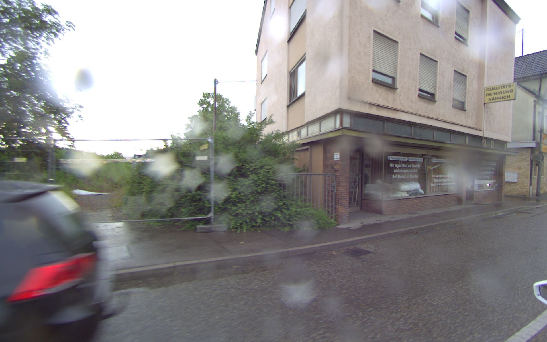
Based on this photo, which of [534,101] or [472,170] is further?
[534,101]

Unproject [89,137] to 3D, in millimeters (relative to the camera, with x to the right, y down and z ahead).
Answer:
(-4147, -756, 6249)

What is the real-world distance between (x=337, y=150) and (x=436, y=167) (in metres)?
7.78

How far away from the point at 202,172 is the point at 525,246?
7.34m

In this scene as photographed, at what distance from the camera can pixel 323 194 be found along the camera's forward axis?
849cm

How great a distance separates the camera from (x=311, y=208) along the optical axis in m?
7.51

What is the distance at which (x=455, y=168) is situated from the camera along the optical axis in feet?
40.7

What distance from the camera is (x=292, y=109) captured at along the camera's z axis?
37.6 feet

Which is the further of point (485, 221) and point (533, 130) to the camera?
point (533, 130)

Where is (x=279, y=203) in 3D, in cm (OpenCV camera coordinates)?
(9, 73, 718)

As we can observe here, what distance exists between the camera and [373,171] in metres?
12.4

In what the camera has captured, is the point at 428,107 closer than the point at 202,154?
No

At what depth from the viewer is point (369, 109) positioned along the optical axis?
809 centimetres

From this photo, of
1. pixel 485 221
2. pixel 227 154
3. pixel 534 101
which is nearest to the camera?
pixel 227 154

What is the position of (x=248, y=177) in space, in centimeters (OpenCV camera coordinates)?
(-68, 12, 709)

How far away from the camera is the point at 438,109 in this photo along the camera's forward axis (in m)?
11.0

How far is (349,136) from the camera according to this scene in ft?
25.9

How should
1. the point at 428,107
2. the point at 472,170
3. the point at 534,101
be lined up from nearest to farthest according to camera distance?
the point at 428,107
the point at 472,170
the point at 534,101

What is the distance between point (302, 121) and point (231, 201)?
15.0 ft

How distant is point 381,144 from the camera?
9.17 meters

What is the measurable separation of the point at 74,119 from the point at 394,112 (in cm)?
1515

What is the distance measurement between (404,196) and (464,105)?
587 centimetres

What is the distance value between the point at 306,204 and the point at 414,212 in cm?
444
